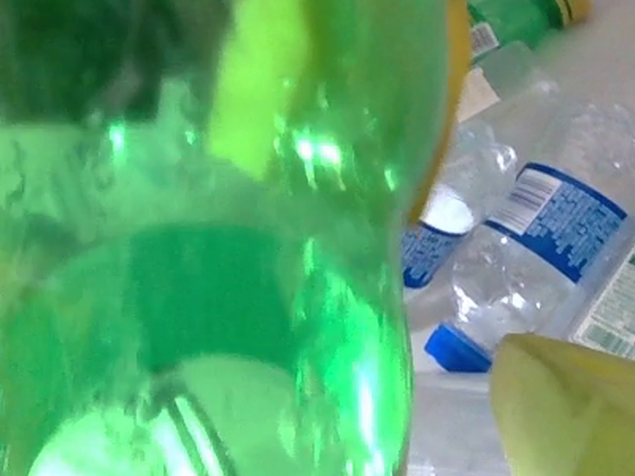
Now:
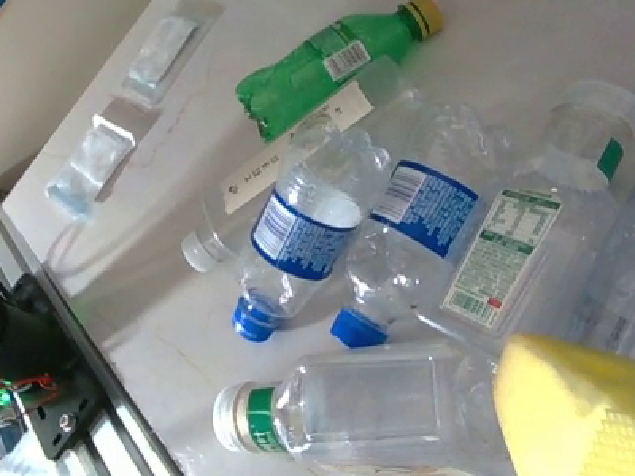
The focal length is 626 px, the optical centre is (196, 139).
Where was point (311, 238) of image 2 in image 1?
[414, 241]
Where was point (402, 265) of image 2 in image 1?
[521, 284]
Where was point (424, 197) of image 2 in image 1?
[557, 208]
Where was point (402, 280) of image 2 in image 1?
[519, 301]
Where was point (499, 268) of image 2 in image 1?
out of view
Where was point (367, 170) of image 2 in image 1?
[488, 169]
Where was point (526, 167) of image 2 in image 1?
out of view
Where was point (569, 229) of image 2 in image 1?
out of view
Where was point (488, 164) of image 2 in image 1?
out of view
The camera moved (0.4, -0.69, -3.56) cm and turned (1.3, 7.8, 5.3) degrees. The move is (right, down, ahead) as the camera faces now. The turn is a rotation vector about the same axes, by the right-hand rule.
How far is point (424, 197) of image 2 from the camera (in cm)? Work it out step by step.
In image 1: (557, 208)
Lens distortion: small
Corrected for the turn = (557, 208) rotated by (-1.3, -7.8, -5.3) degrees = (457, 190)
Shift in x = 457 - 424 = 33 px
Pixels from centre = 457 - 196 = 261 px
Depth = (focal length * move right - pixels from centre * move ahead) / shift = (626 * 0.4 - 261 * (-3.56)) / 33 = (250.4 - (-929.16)) / 33 = 1179.56 / 33 = 35.7 cm
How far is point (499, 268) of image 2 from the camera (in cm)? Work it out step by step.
In image 1: out of view, so can't triangulate
Depth by eye ≈ 29.9 cm
